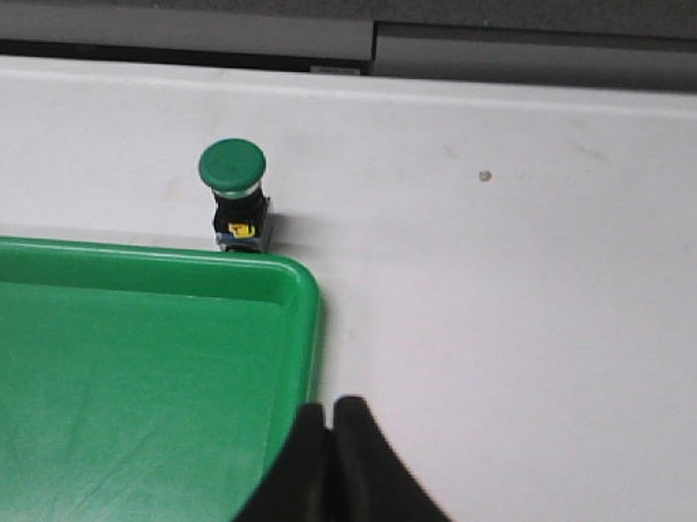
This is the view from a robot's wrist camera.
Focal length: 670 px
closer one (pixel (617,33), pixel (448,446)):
pixel (448,446)
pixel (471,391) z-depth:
38.7 centimeters
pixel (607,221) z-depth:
45.3 centimeters
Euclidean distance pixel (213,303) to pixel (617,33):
32.5 centimeters
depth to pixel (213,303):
41.4 centimeters
